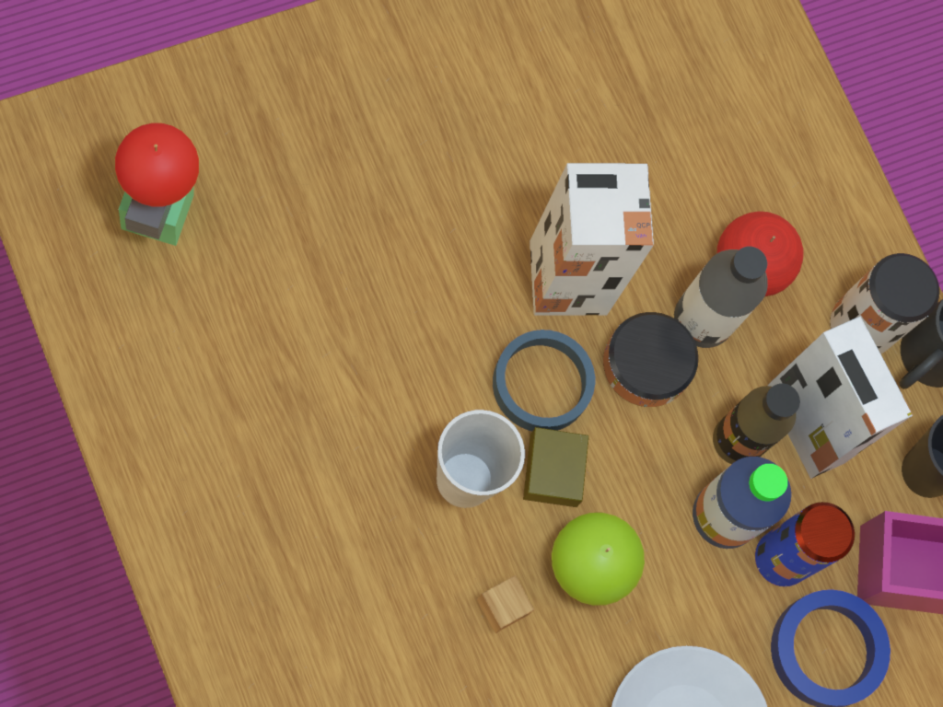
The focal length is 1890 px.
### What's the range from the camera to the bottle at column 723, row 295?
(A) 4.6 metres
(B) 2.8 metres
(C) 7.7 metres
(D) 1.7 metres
(D)

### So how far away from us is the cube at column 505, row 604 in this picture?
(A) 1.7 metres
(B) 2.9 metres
(A)

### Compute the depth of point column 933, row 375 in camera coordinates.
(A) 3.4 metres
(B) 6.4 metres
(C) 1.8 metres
(C)

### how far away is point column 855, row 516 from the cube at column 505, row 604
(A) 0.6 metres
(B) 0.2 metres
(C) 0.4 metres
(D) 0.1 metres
(C)

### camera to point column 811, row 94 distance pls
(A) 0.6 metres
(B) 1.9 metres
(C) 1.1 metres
(B)

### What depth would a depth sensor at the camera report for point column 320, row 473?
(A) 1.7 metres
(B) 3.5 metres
(A)

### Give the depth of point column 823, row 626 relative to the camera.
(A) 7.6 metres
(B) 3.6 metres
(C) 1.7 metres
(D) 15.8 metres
(C)

